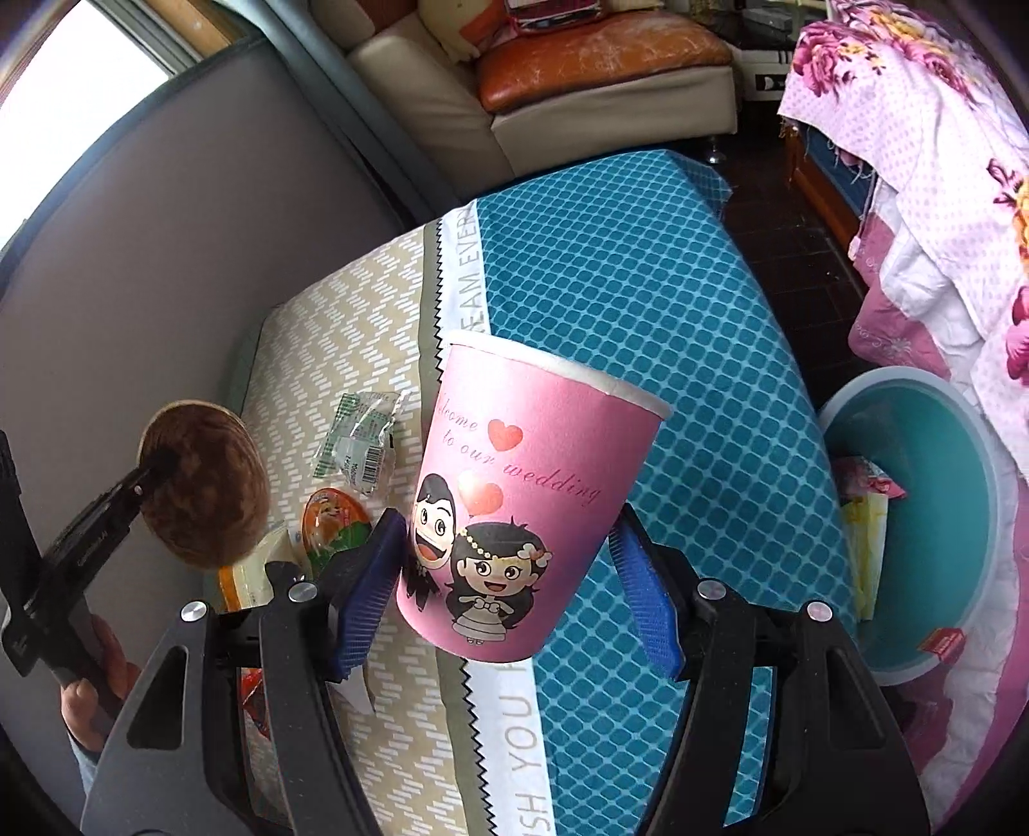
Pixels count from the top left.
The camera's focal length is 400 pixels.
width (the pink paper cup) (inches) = 2.0
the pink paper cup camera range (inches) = 3.4
